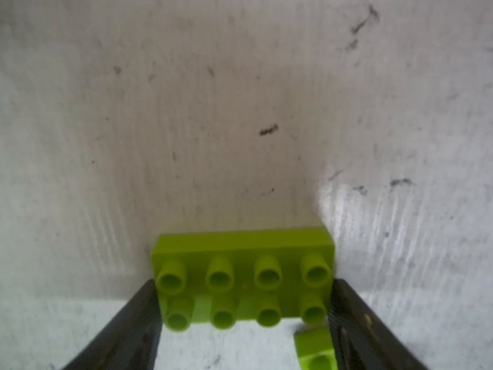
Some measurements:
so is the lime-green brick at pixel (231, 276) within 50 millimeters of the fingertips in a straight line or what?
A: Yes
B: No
A
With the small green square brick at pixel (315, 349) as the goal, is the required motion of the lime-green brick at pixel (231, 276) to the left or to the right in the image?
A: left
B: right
B
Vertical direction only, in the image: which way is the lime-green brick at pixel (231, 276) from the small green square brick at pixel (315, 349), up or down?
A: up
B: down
A
